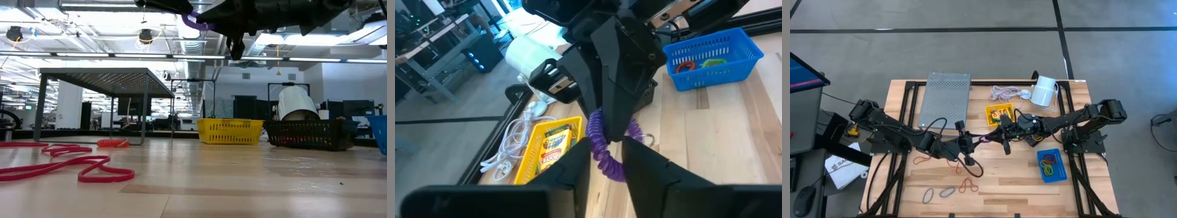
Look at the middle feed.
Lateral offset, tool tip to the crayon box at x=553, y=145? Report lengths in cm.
8.2 centimeters to the left
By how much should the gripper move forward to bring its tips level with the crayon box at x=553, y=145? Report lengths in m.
About 0.244 meters
